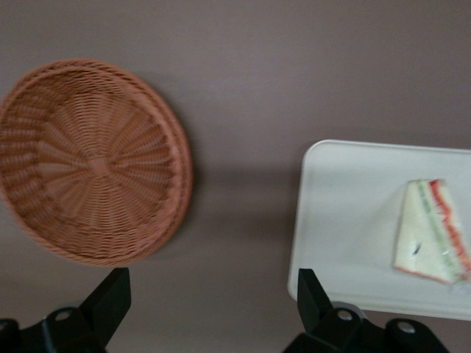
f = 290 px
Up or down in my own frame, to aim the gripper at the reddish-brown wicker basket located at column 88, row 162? up
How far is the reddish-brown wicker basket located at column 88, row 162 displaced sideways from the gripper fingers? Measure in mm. left: 216 mm
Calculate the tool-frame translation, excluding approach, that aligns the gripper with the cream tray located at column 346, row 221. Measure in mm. right: 183 mm, then down: 58 mm
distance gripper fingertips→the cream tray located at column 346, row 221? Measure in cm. 33.2 cm
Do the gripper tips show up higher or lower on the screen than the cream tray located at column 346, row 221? lower
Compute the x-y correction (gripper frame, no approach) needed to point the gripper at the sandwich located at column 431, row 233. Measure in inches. right: 11.0 in, then down: 2.3 in
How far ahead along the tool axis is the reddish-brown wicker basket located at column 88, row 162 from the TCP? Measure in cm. 28.5 cm
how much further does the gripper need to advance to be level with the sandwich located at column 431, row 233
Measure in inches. 8.6 in
